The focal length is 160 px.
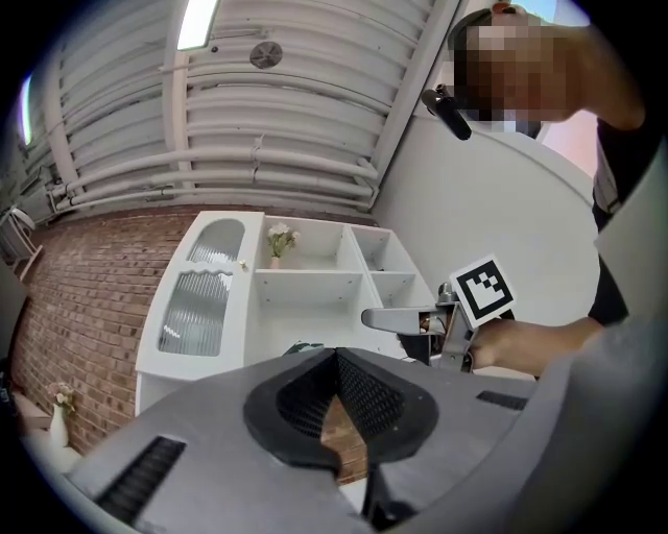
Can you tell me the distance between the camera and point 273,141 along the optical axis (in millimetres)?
1210

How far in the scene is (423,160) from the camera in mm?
1034

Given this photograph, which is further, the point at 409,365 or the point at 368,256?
the point at 368,256

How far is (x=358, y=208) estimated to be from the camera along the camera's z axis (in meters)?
1.59

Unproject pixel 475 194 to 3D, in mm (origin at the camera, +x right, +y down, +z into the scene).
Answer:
(829, -424, 700)

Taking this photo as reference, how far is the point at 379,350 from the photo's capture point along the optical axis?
49.5 cm

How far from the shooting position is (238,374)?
6.3 centimetres

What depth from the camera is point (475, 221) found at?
2.374 feet

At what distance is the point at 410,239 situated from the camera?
123.5cm

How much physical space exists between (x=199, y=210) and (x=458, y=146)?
2.08 meters

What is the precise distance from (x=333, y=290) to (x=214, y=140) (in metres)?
1.77

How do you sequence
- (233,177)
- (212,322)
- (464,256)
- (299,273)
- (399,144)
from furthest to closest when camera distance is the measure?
(399,144), (233,177), (464,256), (299,273), (212,322)

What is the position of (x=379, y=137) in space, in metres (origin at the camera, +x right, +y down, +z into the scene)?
(0.456, -1.330, 1.322)

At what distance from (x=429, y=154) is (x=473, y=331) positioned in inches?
54.80

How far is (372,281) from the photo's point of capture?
2.013 feet

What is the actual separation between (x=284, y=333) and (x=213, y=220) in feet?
1.90

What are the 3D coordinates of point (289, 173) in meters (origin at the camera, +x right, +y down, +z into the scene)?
(-0.371, -0.758, 1.154)

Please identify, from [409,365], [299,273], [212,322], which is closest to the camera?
[409,365]

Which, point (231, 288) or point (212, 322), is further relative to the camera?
point (231, 288)

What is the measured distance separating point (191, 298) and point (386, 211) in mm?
1631

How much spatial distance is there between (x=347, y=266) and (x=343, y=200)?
2.922 feet

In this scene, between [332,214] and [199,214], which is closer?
[199,214]

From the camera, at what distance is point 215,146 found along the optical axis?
3.541ft
